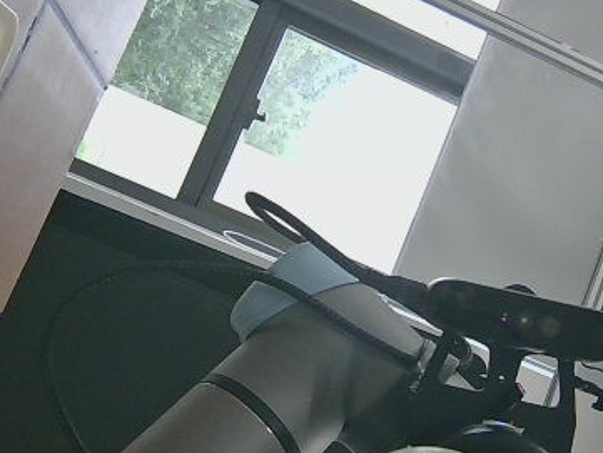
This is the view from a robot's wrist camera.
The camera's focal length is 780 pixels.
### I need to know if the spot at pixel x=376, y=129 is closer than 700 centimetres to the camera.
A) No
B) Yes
B)

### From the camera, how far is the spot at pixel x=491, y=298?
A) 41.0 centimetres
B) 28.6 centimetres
A)

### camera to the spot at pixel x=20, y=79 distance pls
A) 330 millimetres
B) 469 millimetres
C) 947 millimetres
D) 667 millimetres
C)

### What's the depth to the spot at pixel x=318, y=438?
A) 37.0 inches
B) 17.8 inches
B)

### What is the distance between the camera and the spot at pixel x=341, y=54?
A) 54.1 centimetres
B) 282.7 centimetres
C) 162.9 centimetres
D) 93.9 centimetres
B)

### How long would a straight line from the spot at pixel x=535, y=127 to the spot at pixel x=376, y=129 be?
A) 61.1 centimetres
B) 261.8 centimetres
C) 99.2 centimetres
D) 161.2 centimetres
A)

